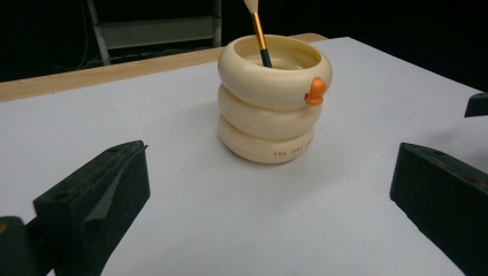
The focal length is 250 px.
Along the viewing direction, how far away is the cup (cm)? 19.3 cm
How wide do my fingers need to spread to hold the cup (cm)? 9.2 cm
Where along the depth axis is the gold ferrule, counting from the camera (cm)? 22.3 cm
